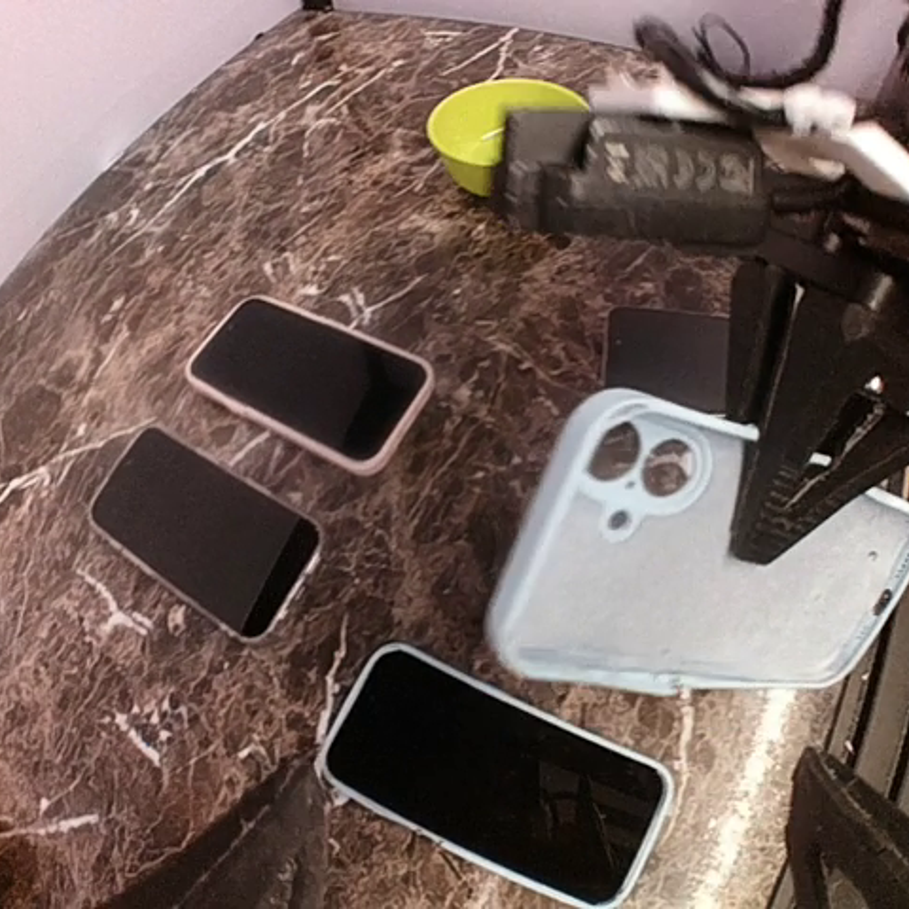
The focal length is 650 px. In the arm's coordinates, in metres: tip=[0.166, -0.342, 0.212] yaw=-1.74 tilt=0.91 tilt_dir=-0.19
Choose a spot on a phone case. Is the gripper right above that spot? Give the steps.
Phone case: at (392, 648)
Where the gripper would land: (550, 787)
Offset right in the image ≈ -0.072 m
Offset up in the image ≈ 0.063 m
Image right, in the arm's axes = (cos(yaw), sin(yaw)) = (cos(-1.74), sin(-1.74)) = (-0.168, -0.986)
Image up, in the arm's axes = (-sin(yaw), cos(yaw)) = (0.986, -0.168)
Move = offset right × image right + offset up × image up = -0.072 × (-0.168, -0.986) + 0.063 × (0.986, -0.168) = (0.074, 0.060) m
Goal = tip + move = (0.166, -0.342) + (0.074, 0.060) = (0.240, -0.282) m
Distance to move = √(0.074² + 0.060²) = 0.095 m
Lined up (within 0.02 m)? 0.095 ≥ 0.02, so no
